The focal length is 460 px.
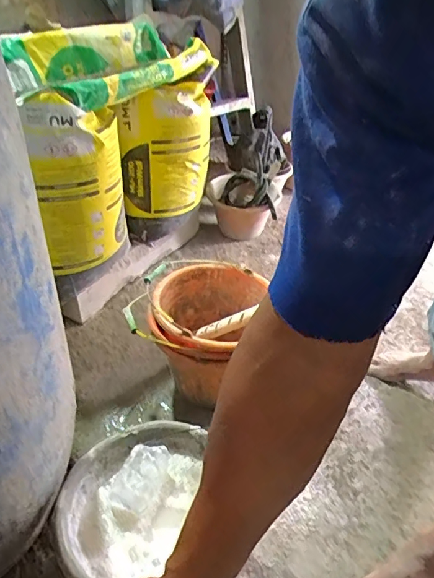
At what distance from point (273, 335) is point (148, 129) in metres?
1.110

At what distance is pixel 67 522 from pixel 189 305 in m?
0.573

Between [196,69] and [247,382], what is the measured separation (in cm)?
113.6

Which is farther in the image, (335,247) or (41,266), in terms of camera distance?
(41,266)

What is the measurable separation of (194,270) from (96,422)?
0.403 m

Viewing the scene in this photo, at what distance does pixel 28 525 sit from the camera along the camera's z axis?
27.17 inches

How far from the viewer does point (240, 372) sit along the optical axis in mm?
321

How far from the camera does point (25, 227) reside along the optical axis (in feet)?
1.645

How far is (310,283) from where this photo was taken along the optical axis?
0.908ft

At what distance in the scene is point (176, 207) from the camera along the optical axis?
137.7 cm

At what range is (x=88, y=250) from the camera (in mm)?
1150

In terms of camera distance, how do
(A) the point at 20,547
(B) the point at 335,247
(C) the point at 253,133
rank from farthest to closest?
(C) the point at 253,133 > (A) the point at 20,547 > (B) the point at 335,247

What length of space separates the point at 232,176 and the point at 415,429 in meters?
1.019

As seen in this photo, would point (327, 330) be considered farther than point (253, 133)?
No

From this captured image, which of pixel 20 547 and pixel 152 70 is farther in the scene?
pixel 152 70

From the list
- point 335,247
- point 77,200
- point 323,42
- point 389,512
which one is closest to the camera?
point 323,42

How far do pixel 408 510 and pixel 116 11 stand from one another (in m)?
1.813

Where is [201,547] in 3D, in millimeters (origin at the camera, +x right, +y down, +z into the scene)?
(-11, 192, 340)

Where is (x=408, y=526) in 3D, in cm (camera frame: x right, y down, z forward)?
(36.5, 45.4, 87.8)

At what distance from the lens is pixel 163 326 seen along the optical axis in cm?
92.2

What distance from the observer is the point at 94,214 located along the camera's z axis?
3.492 feet

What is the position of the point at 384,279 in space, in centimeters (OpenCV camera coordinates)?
(9.9, -0.6, 27.4)

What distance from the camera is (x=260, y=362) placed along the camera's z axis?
1.024 ft
